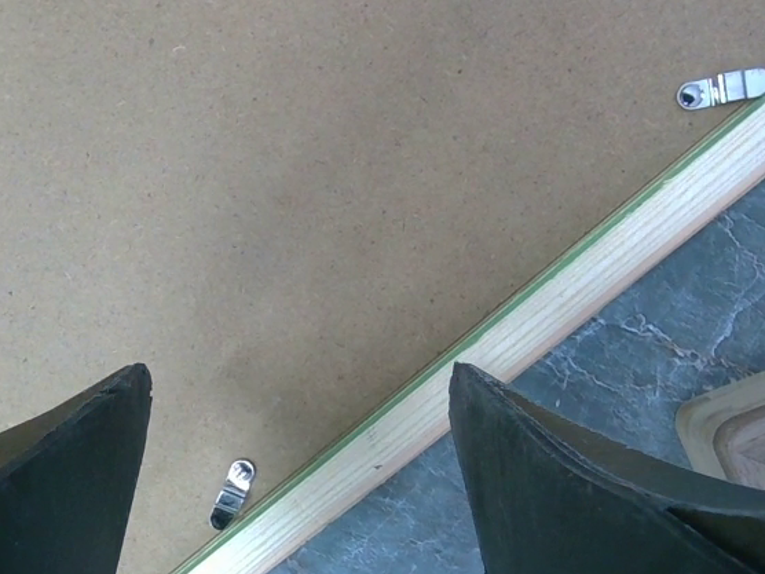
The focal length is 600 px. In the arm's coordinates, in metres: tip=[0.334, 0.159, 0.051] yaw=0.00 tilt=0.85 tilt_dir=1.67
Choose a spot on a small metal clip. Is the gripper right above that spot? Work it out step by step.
Small metal clip: pixel (732, 86)
Spot straight below the gripper: (310, 360)
Offset right in the image ~ 0.113 m
Offset up in the image ~ 0.075 m
Image right, in the arm's axes = (cos(yaw), sin(yaw)) = (cos(0.00), sin(0.00)) = (1.000, 0.000)
Image up, in the arm's axes = (-sin(yaw), cos(yaw)) = (0.000, 1.000)
Move = offset right * image right + offset up * image up = 0.113 * (1.000, 0.000) + 0.075 * (0.000, 1.000) = (0.113, 0.075) m
Goal = tip + move = (0.334, 0.159) + (0.113, 0.075) = (0.447, 0.234) m
Distance to move = sqrt(0.113**2 + 0.075**2) = 0.136 m
Lined up (within 0.02 m)? 0.136 >= 0.02, so no
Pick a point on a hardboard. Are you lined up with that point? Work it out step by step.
Hardboard: pixel (76, 175)
Spot straight below the gripper: (310, 360)
Offset right in the image ~ -0.074 m
Offset up in the image ~ 0.058 m
Image right, in the arm's axes = (cos(yaw), sin(yaw)) = (cos(0.00), sin(0.00)) = (1.000, 0.000)
Image up, in the arm's axes = (-sin(yaw), cos(yaw)) = (0.000, 1.000)
Move = offset right * image right + offset up * image up = -0.074 * (1.000, 0.000) + 0.058 * (0.000, 1.000) = (-0.074, 0.058) m
Goal = tip + move = (0.334, 0.159) + (-0.074, 0.058) = (0.260, 0.217) m
Distance to move = sqrt((-0.074)**2 + 0.058**2) = 0.094 m
Lined up (within 0.02 m)? 0.094 >= 0.02, so no
